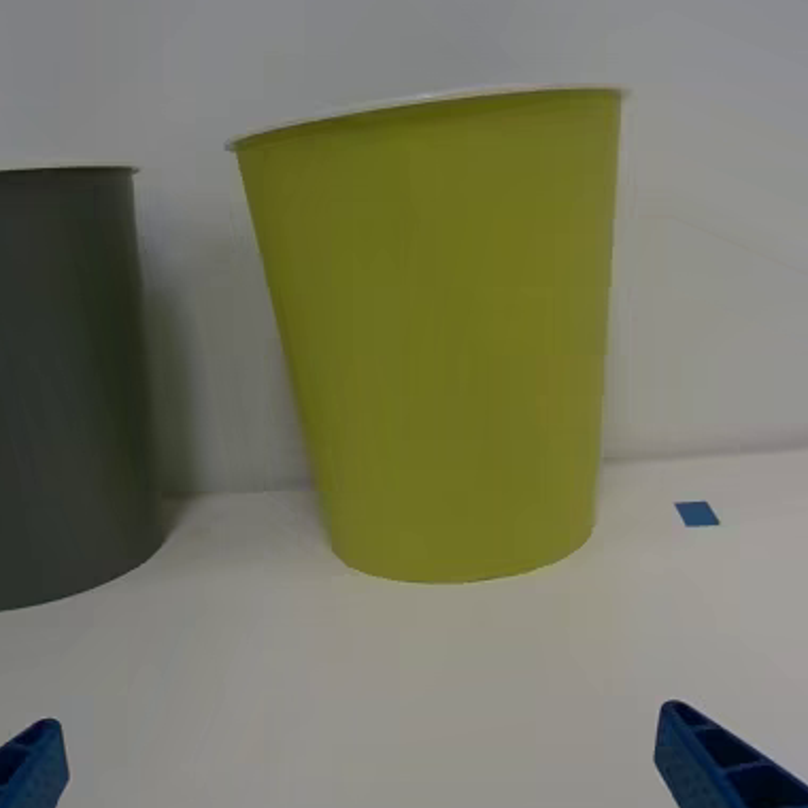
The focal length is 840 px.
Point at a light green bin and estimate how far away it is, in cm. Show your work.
Pixel: (441, 317)
Edges: (424, 101), (502, 572)
Span in the image = sqrt((502 - 424)^2 + (572 - 101)^2) = 477 px
Real span: about 22.8 cm
Depth = focal length * real span / span in the image = 840 * 22.8 / 477 = 40.2 cm
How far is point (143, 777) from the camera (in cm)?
31.3
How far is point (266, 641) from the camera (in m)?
0.40
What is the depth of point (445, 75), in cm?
51.1
